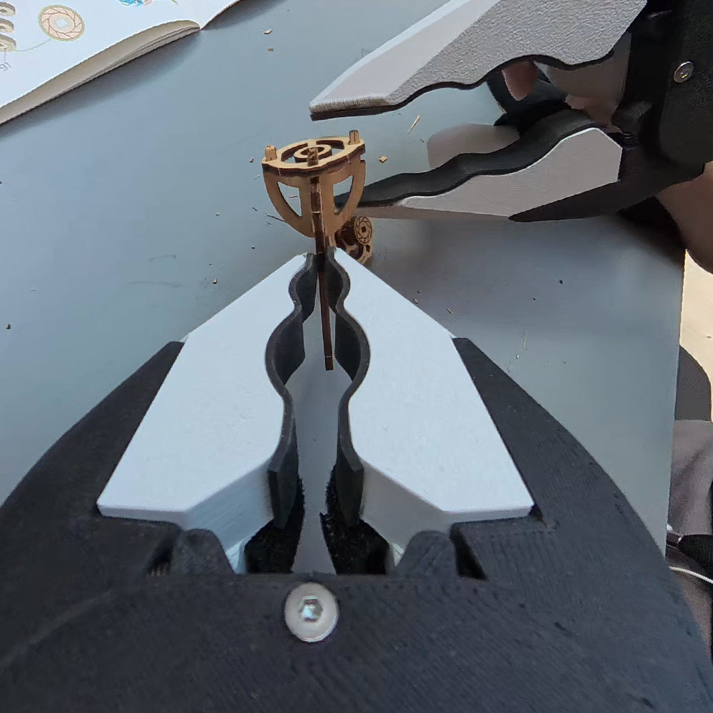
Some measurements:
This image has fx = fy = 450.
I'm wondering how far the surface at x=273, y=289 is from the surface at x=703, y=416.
563 mm
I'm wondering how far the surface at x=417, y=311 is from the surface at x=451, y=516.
49 mm
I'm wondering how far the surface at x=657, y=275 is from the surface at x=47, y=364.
354 mm
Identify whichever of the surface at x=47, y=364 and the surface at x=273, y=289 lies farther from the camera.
the surface at x=47, y=364
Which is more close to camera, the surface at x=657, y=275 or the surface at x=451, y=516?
the surface at x=451, y=516
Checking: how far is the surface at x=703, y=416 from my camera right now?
518 mm
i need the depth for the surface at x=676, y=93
143 mm
